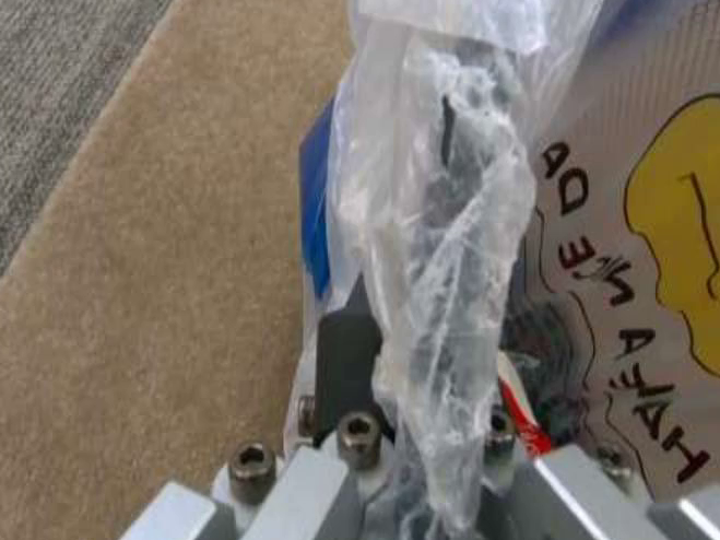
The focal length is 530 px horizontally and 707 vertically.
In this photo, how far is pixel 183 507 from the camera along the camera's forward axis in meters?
0.080

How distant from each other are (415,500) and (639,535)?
3.8 cm

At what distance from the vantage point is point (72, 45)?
39.9 centimetres

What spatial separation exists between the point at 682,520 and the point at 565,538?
0.056 ft

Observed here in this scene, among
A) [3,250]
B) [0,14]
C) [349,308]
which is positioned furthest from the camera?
[0,14]

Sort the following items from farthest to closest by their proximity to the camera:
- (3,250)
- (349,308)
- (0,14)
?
1. (0,14)
2. (3,250)
3. (349,308)

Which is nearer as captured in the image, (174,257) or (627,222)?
(627,222)

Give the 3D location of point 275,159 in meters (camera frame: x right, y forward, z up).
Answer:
(-0.063, 0.397, 0.062)

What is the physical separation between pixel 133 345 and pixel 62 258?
6.8cm

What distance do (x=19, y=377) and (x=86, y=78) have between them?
7.00 inches

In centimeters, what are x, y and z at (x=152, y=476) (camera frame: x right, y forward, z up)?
(-12.4, 30.8, -9.2)

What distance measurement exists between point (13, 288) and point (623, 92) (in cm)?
34.9

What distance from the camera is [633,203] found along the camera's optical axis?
21.4 cm

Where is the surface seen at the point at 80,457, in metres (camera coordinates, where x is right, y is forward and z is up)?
(-0.164, 0.301, -0.083)

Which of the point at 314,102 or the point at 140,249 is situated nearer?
the point at 140,249

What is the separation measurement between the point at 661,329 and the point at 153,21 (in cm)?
38.9

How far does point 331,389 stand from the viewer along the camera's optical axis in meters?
0.116

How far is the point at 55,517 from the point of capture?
11.34 inches

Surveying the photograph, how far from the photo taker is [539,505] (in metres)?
0.091

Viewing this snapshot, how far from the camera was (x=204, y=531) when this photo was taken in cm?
7.8

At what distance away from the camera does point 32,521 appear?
284 mm

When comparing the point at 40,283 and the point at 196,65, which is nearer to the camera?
the point at 40,283

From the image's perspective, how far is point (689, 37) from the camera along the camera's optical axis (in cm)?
17.8
